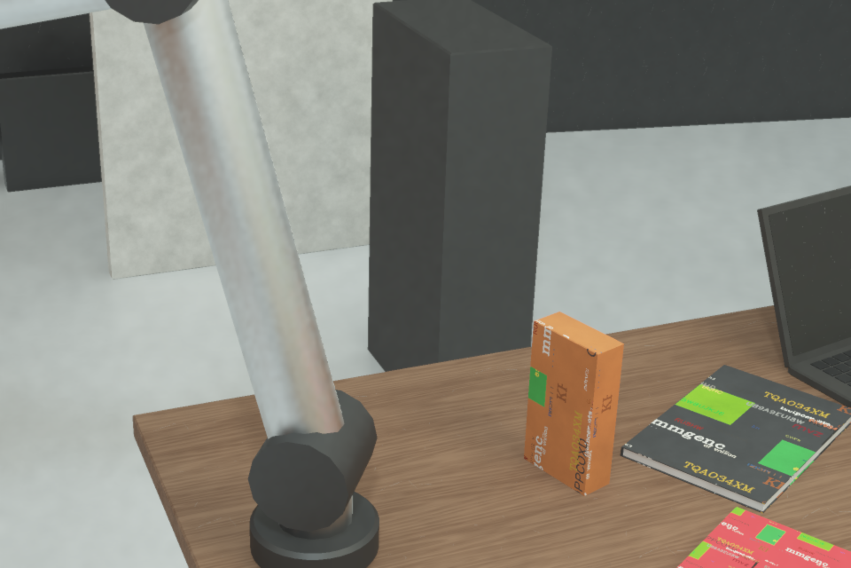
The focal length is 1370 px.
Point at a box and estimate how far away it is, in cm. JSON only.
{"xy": [573, 402], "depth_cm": 137.4}
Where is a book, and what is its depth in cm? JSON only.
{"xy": [739, 437], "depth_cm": 149.1}
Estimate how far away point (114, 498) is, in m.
2.84
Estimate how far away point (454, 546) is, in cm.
131.5
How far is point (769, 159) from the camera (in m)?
4.86
